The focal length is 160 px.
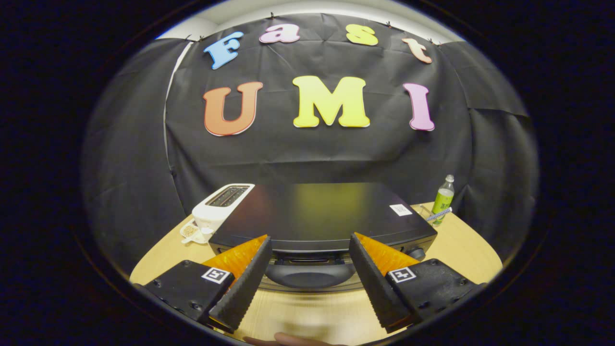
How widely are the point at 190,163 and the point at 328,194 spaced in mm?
733

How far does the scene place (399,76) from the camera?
0.570 meters

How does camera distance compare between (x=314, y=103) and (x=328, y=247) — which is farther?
(x=314, y=103)

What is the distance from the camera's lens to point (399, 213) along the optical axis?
0.218 metres

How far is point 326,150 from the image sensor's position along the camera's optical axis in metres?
0.656

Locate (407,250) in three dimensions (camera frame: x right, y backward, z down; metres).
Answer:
(0.128, -0.162, 0.109)

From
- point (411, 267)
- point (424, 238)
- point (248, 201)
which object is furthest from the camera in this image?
point (248, 201)

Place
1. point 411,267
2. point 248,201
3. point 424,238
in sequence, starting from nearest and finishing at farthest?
point 411,267 < point 424,238 < point 248,201

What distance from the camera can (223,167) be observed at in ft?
2.111

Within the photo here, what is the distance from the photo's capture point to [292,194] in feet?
1.009

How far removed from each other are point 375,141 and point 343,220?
1.834 feet

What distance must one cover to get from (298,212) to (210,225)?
0.648 feet

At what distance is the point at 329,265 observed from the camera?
15.1cm

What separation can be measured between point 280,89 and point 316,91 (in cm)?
17.2

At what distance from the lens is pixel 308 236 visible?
0.182 metres

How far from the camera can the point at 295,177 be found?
0.671 meters

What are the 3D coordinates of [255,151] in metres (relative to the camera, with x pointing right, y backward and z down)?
(-0.242, -0.645, -0.139)

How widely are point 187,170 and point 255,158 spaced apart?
0.399m

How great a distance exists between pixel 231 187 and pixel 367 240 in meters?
0.436

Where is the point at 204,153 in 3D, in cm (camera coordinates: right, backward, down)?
(-51.1, -61.9, -14.6)

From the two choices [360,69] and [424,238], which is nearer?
[424,238]

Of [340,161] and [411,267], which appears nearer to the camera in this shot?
[411,267]

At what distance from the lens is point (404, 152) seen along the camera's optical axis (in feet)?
2.134
